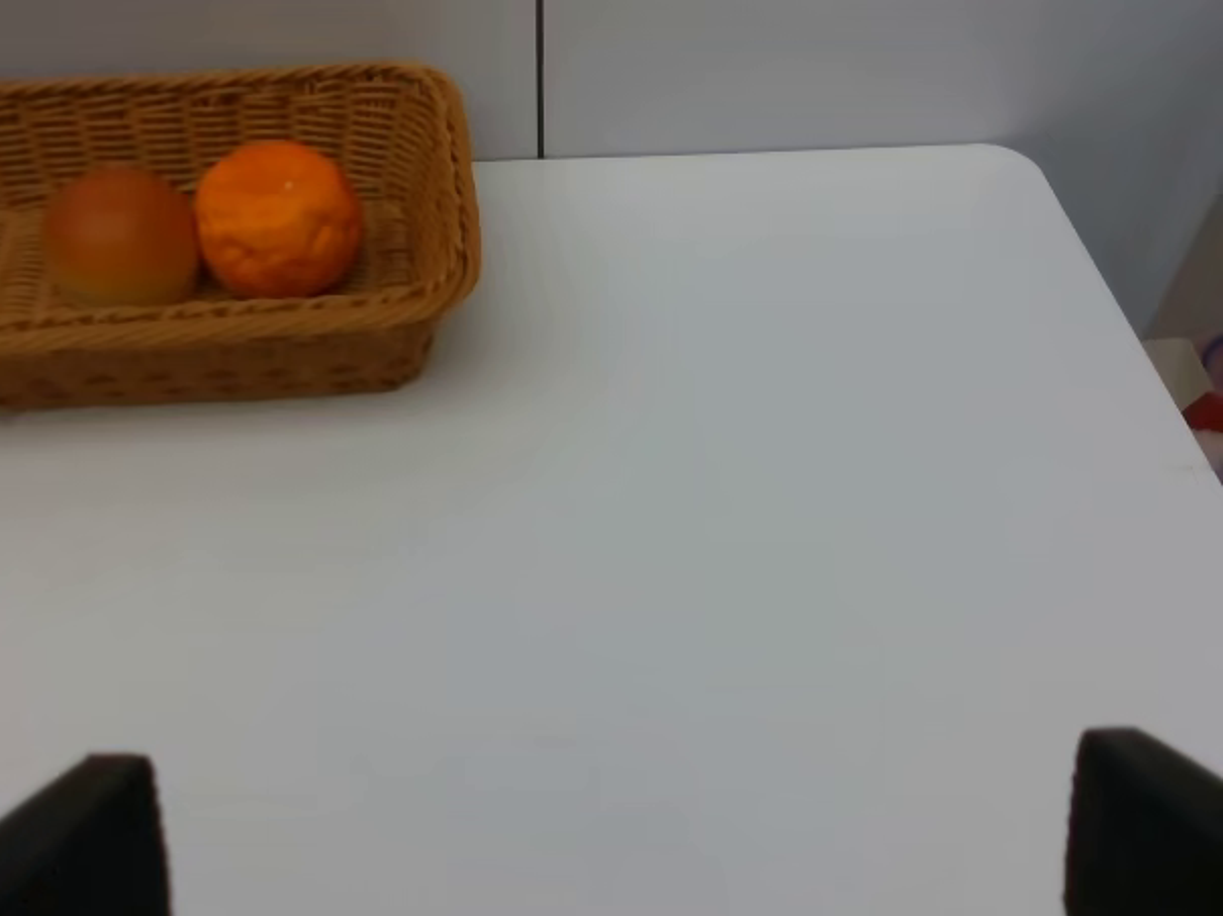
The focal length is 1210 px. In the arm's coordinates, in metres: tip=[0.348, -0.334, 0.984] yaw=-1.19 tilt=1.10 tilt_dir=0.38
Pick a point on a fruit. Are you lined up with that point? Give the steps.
Fruit: pixel (277, 211)
Going straight down, the gripper lands: below the picture
Gap right in the picture ≈ -0.129 m
Gap up in the picture ≈ 0.372 m
Picture right, in the arm's axes = (cos(yaw), sin(yaw)) = (cos(-1.19), sin(-1.19)) = (0.372, -0.928)
Picture up, in the arm's axes = (-sin(yaw), cos(yaw)) = (0.928, 0.372)
Move = gap right × picture right + gap up × picture up = -0.129 × (0.372, -0.928) + 0.372 × (0.928, 0.372) = (0.297, 0.258) m
Goal = tip + move = (0.348, -0.334) + (0.297, 0.258) = (0.645, -0.076) m
Distance to move = √(0.297² + 0.258²) = 0.393 m
Lined up (within 0.02 m)? 0.393 ≥ 0.02, so no
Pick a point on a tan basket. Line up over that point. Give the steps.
Tan basket: pixel (13, 348)
Going straight down, the gripper lands: below the picture
Gap right in the picture ≈ -0.216 m
Gap up in the picture ≈ 0.289 m
Picture right, in the arm's axes = (cos(yaw), sin(yaw)) = (cos(-1.19), sin(-1.19)) = (0.372, -0.928)
Picture up, in the arm's axes = (-sin(yaw), cos(yaw)) = (0.928, 0.372)
Move = gap right × picture right + gap up × picture up = -0.216 × (0.372, -0.928) + 0.289 × (0.928, 0.372) = (0.188, 0.308) m
Goal = tip + move = (0.348, -0.334) + (0.188, 0.308) = (0.536, -0.026) m
Distance to move = √(0.188² + 0.308²) = 0.361 m
Lined up before the move (within 0.02 m)? 0.361 ≥ 0.02, so no
